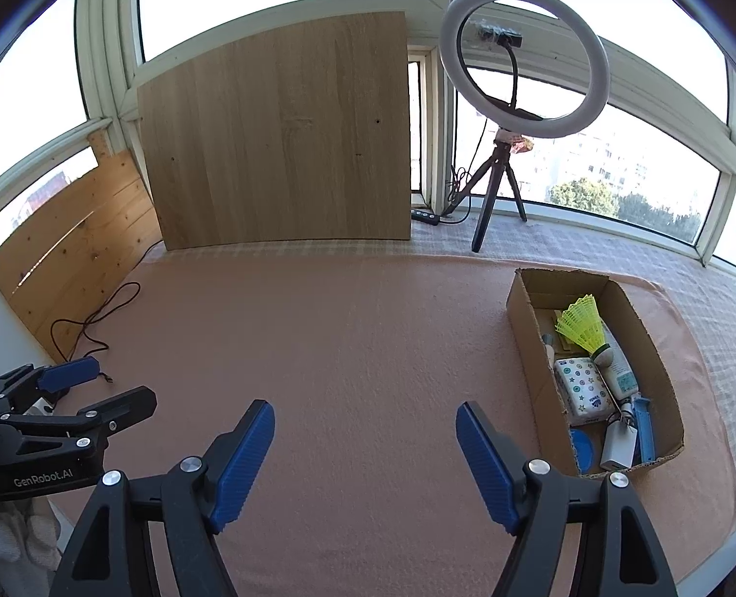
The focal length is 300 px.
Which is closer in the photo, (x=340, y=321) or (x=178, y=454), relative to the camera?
(x=178, y=454)

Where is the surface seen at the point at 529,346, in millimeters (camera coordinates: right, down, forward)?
(176, 49, 291)

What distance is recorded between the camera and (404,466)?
0.242m

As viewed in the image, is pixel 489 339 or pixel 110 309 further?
pixel 110 309

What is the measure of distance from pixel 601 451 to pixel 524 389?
119 mm

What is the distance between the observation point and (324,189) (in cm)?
49.0

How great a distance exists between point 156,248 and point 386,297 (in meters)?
0.610

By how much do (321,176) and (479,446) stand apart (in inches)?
19.03

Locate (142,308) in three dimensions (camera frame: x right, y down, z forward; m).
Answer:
(-0.418, 0.009, 0.445)

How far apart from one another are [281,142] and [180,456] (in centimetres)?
48.7

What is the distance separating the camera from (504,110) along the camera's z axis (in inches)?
14.36

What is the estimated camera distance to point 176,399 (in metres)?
0.305

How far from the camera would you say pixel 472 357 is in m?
0.327

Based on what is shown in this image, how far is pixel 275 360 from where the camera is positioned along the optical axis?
34.4 centimetres

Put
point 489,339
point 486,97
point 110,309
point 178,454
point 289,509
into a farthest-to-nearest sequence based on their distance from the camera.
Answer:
1. point 110,309
2. point 486,97
3. point 489,339
4. point 178,454
5. point 289,509

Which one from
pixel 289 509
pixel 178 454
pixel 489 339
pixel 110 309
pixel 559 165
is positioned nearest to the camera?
pixel 289 509

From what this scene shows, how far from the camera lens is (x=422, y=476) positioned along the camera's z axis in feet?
0.766

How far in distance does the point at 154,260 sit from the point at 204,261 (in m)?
0.184

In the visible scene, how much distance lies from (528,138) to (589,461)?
492mm

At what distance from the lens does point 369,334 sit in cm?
36.4

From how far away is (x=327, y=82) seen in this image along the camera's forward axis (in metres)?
0.387

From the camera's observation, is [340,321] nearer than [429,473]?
No

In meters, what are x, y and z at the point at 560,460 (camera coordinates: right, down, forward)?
(0.165, 0.133, 0.188)
